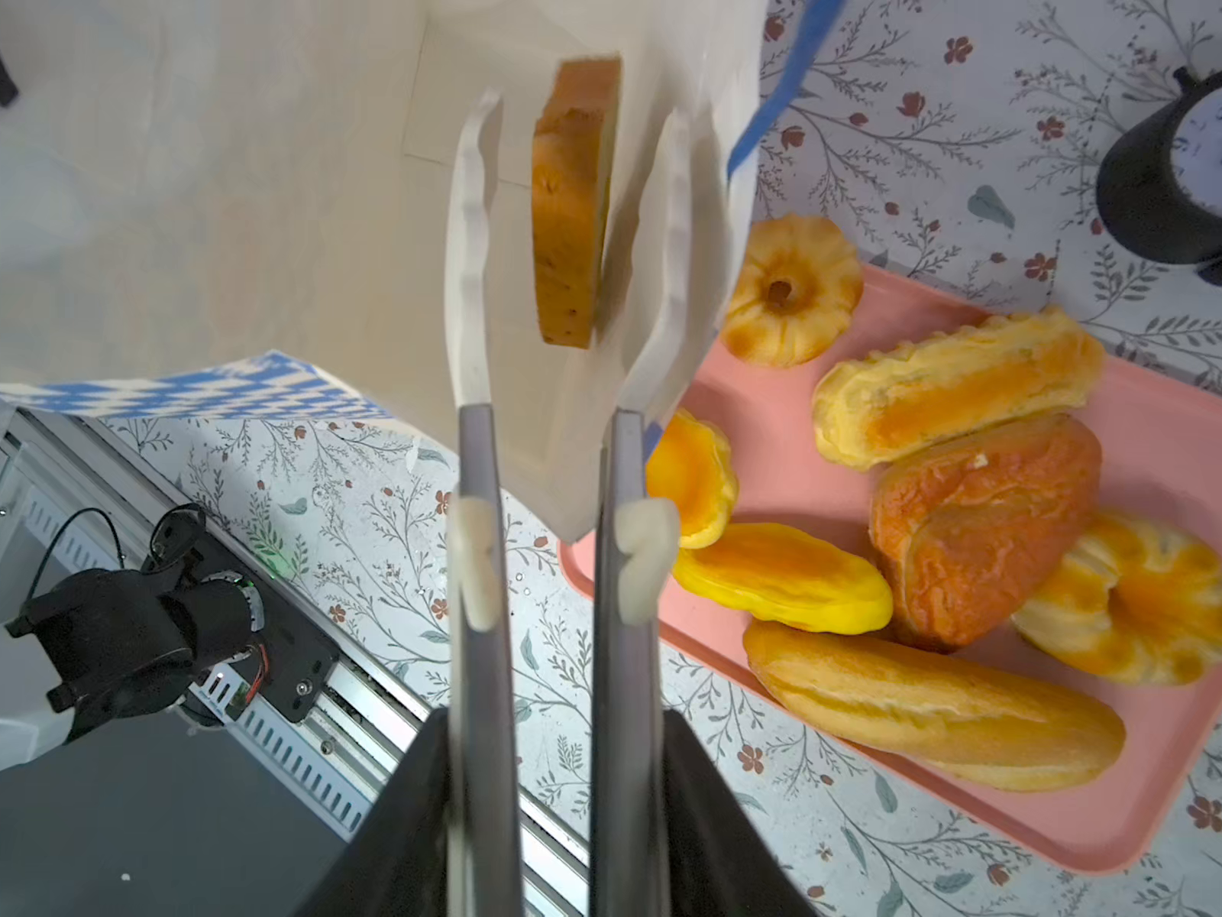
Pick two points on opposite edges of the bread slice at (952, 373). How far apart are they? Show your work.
Real span ≈ 5.5 cm
Edge pixels: (941, 334), (970, 432)
Span in the image = √((970 − 941)² + (432 − 334)²) = 102 px
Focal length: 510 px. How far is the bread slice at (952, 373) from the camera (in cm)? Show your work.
Depth = focal length × real span / span in the image = 510 × 5.5 / 102 = 27.5 cm
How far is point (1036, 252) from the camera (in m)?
0.322
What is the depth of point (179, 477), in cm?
46.1
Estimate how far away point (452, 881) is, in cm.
7.1
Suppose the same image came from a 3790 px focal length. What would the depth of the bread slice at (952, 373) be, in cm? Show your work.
Depth = focal length × real span / span in the image = 3790 × 5.5 / 102 = 204.4 cm
